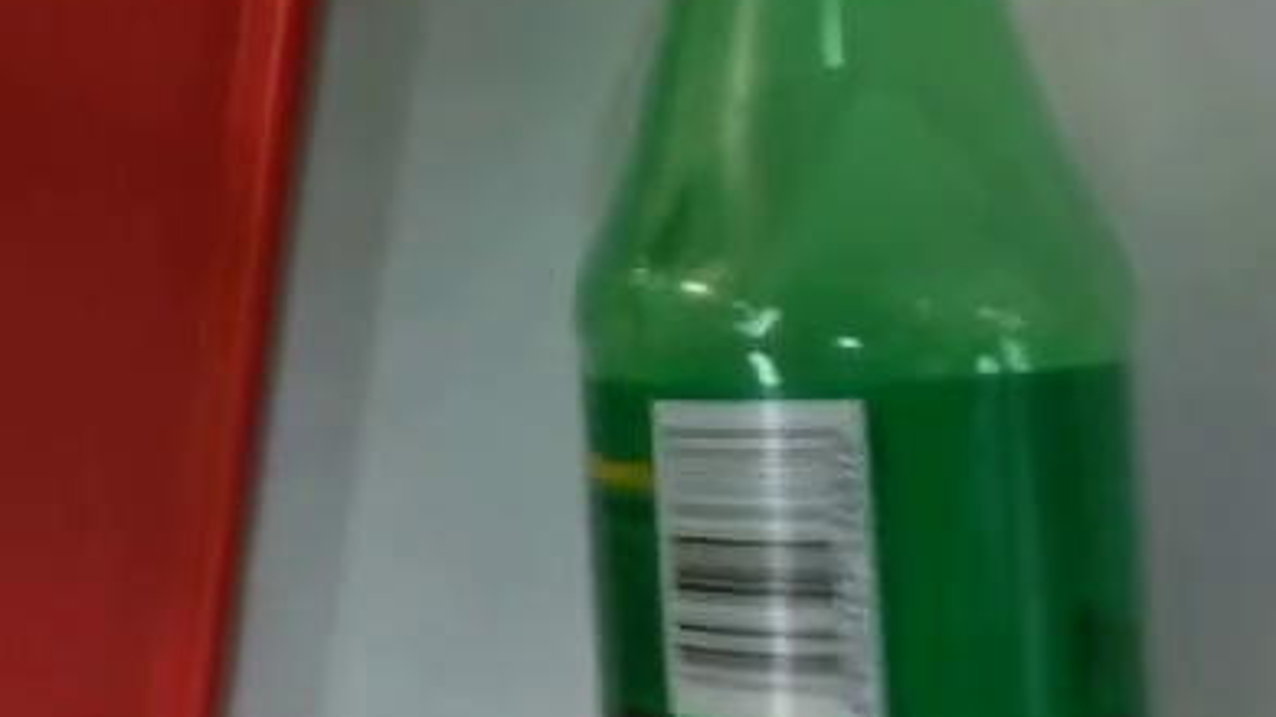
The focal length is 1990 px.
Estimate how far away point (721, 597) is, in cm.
20.4
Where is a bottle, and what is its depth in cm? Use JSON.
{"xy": [858, 289], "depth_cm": 20.1}
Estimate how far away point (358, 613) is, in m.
0.26
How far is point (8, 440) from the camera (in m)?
0.26
